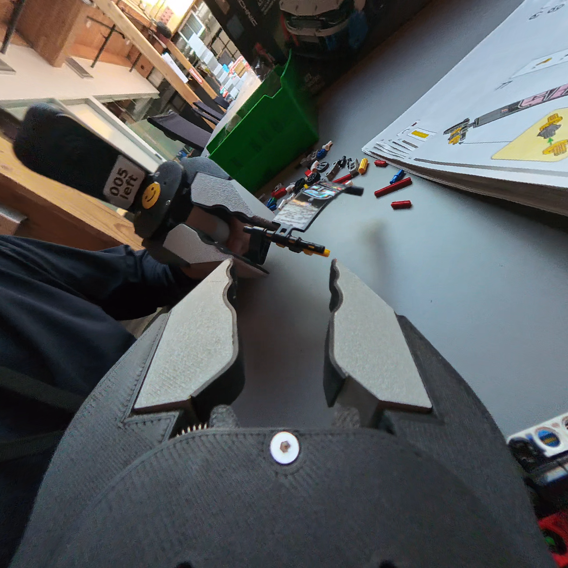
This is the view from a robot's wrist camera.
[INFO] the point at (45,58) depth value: 350.7cm
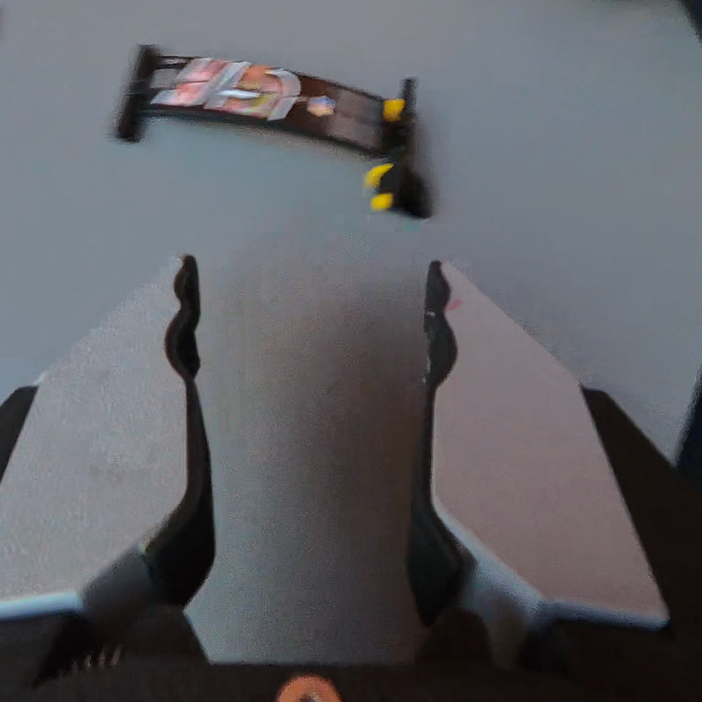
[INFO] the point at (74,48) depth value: 19.5cm
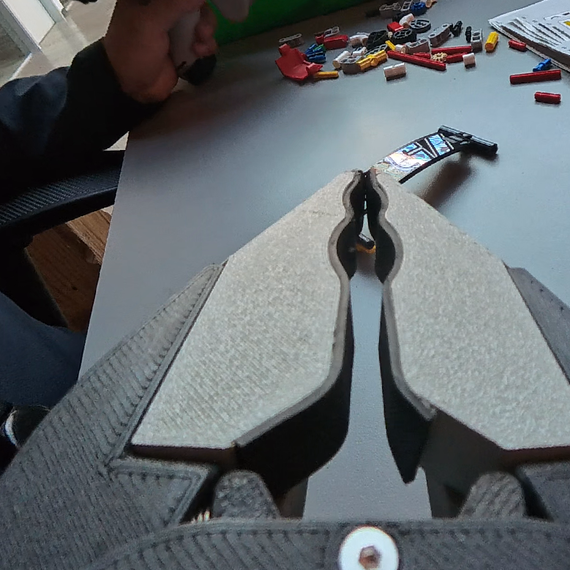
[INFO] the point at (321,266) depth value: 9.6cm
